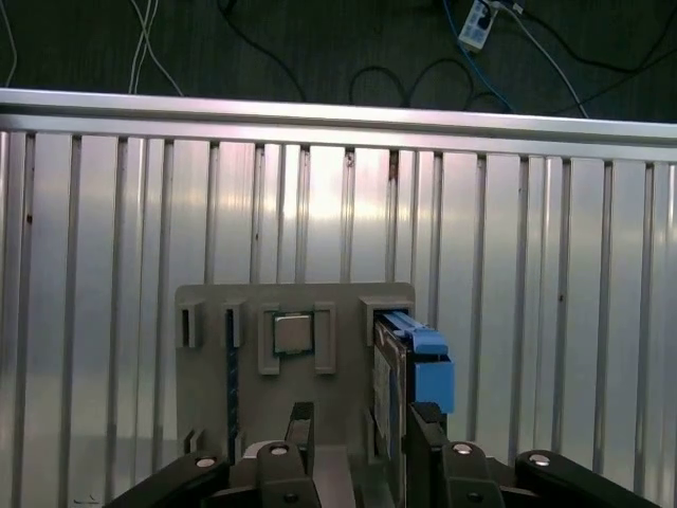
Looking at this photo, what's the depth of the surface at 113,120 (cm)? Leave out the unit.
36.5
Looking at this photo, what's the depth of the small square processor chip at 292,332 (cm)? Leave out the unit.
35.3
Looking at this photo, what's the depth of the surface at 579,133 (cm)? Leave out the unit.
38.1
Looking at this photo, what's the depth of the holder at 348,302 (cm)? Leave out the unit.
36.4
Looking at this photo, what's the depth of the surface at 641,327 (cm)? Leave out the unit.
38.6
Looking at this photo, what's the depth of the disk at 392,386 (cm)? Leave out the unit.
24.7
